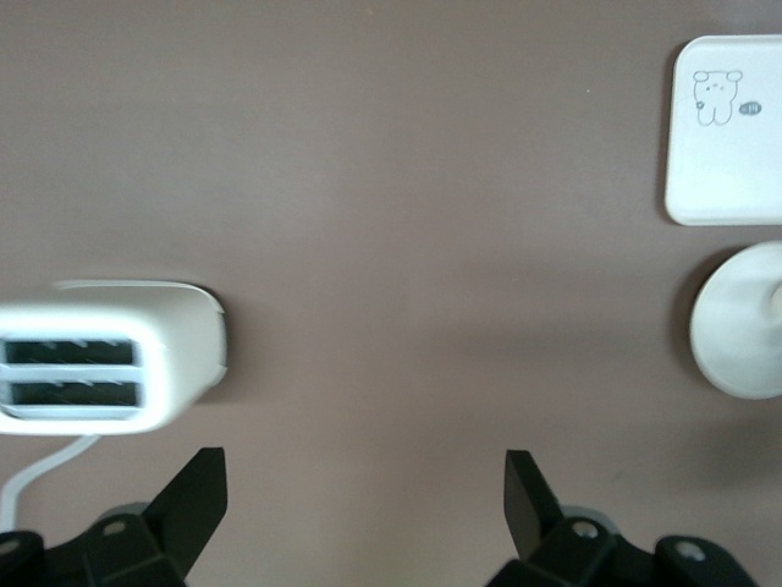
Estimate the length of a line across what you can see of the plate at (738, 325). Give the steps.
Physical span ≈ 19.1 cm
Edges: (735, 253), (735, 396)
Apparent span = 396 - 253 = 143 px
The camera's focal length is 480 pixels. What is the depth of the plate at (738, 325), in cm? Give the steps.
Distance = focal length × physical span / apparent span = 480 × 19.1 / 143 = 64.1 cm
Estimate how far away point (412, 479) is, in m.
0.65
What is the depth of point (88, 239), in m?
0.58
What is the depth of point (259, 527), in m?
0.65
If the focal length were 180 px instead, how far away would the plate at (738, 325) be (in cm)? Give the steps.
Distance = focal length × physical span / apparent span = 180 × 19.1 / 143 = 24.0 cm
